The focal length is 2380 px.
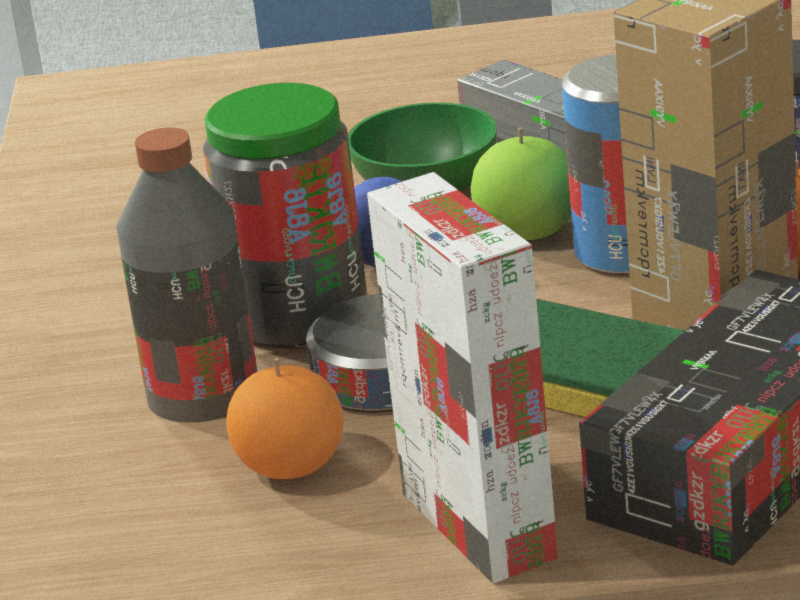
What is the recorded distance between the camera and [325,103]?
137.8 centimetres

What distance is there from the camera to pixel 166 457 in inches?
51.96

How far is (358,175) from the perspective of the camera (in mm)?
1617

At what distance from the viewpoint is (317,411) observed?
1259 mm

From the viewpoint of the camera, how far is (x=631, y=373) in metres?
1.301

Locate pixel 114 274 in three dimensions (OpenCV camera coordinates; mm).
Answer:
(-183, -16, 1523)

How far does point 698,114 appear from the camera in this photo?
1286mm

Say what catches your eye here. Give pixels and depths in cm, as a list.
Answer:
- bottle (184, 284): 130.8 cm
- bowl (422, 142): 161.6 cm

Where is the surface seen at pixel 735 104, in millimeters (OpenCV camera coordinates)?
(182, -106, 1290)

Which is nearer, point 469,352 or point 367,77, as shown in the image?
point 469,352

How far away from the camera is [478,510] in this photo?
116.9 centimetres

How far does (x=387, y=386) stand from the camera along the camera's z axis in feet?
4.350

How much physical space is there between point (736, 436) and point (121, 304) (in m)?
0.469

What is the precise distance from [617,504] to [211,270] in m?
0.267

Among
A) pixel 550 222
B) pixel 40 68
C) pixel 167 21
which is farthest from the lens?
pixel 167 21

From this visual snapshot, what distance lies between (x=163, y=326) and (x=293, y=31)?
2596 millimetres

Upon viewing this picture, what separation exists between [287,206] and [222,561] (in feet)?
0.772
